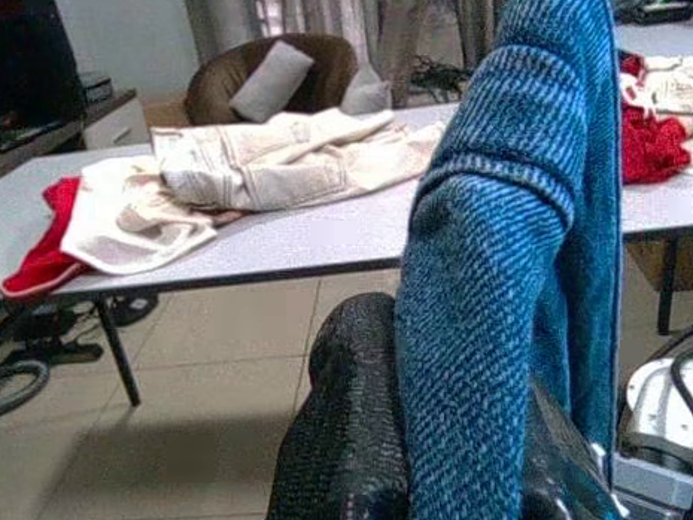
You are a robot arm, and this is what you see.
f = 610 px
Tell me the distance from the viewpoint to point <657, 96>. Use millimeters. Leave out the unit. 839
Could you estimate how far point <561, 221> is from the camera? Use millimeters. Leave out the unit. 75
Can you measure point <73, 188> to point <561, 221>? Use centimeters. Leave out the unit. 91.8
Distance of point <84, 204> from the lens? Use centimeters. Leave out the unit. 83.7
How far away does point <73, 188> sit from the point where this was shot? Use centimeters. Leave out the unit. 88.4
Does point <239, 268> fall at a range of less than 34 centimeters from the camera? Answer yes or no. no
